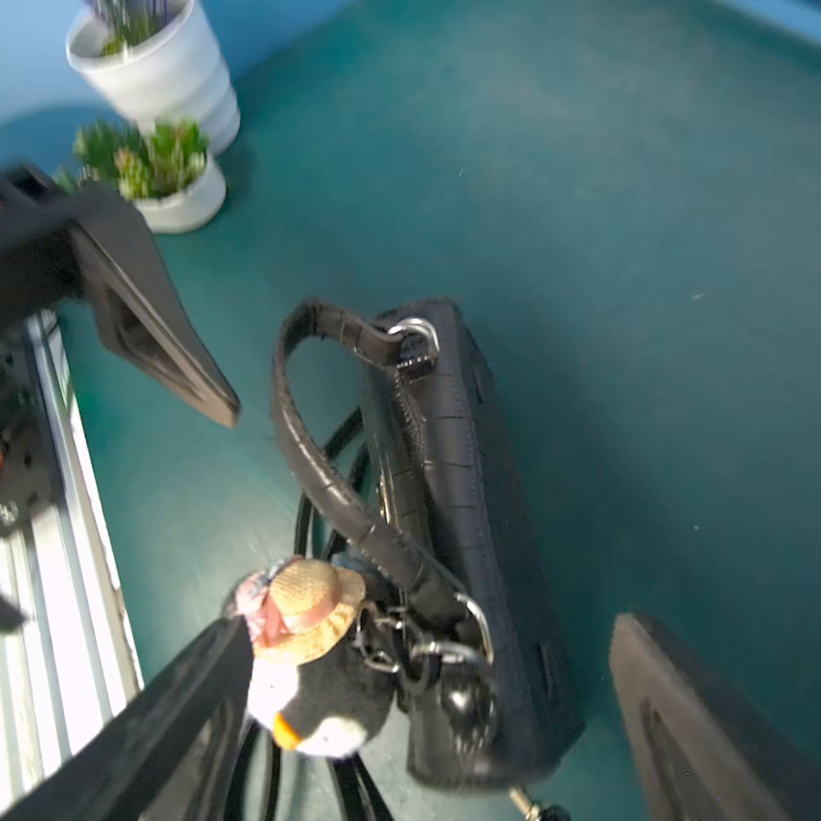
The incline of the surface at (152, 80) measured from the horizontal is 90°.
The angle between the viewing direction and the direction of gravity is 28°.
